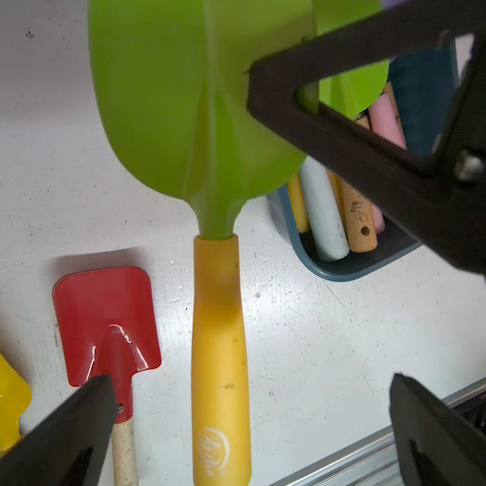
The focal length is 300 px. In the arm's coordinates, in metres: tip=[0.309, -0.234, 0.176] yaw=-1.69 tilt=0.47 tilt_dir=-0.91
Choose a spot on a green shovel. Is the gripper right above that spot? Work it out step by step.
Green shovel: at (205, 138)
Where the gripper would land: (235, 365)
Gap right in the image ≈ -0.008 m
Gap up in the image ≈ 0.077 m
Image right, in the arm's axes = (cos(yaw), sin(yaw)) = (cos(-1.69), sin(-1.69)) = (-0.119, -0.993)
Image up, in the arm's axes = (-sin(yaw), cos(yaw)) = (0.993, -0.119)
Move = gap right * image right + gap up * image up = -0.008 * (-0.119, -0.993) + 0.077 * (0.993, -0.119) = (0.077, -0.001) m
Target = tip + move = (0.309, -0.234) + (0.077, -0.001) = (0.386, -0.235) m
Distance to move = sqrt(0.077^2 + (-0.001)^2) = 0.077 m
Lined up (within 0.02 m)? 0.077 >= 0.02, so no
